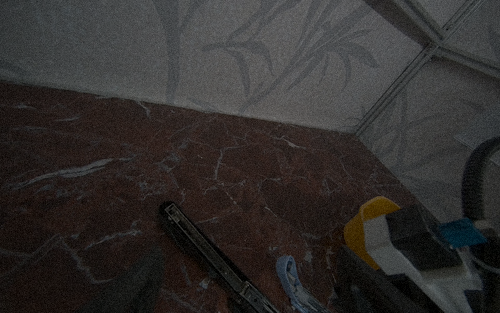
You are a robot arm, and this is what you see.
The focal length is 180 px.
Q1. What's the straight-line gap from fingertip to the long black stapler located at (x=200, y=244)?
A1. 14.8 cm.

